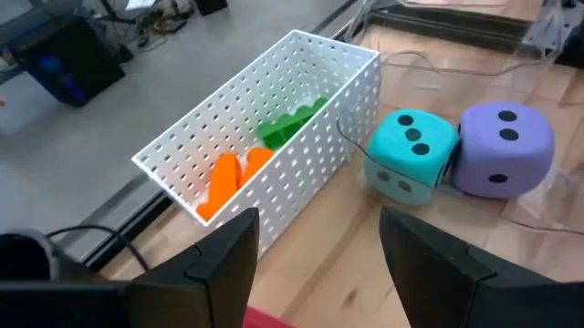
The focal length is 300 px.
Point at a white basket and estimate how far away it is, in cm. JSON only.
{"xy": [313, 67], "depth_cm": 45.5}
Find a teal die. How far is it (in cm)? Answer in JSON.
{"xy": [414, 139], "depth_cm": 31.4}
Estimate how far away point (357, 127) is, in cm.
39.2
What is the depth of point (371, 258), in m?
0.33
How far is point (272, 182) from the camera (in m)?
0.30
